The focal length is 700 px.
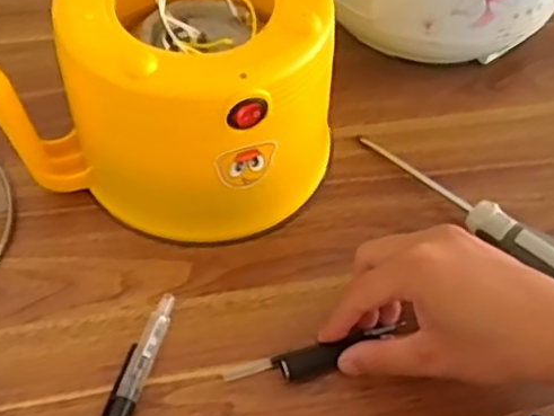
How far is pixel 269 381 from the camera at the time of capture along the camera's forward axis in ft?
1.24

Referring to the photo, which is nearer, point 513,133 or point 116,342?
point 116,342

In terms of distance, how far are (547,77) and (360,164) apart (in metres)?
0.18

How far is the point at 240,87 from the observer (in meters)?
0.35

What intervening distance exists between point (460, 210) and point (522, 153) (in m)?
0.10

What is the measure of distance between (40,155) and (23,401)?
0.15 m

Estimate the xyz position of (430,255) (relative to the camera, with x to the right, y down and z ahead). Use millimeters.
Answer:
(74, 23, 334)

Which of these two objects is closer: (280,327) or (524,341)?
(524,341)

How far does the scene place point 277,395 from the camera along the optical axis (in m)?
0.38

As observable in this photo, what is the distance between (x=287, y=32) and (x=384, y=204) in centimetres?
14.5

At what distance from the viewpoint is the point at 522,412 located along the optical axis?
0.38 m

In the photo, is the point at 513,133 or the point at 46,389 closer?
the point at 46,389

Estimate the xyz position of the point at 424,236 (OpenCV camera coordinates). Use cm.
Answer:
(7.5, 1.4, 35.0)

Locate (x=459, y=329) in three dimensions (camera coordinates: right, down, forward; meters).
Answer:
(0.086, 0.058, 0.326)

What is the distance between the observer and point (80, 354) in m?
0.38

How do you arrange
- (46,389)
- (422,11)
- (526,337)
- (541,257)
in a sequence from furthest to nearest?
(422,11) > (541,257) > (46,389) > (526,337)

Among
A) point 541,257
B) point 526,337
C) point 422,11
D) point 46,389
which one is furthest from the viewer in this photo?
point 422,11

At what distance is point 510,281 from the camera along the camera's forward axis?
0.32 m

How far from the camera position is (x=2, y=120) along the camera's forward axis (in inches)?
15.10

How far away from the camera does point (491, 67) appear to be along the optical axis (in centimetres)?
54.7

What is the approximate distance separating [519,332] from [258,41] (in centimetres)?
19.2

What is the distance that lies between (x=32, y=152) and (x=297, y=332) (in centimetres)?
19.0

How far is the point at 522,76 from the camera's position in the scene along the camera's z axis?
0.54m
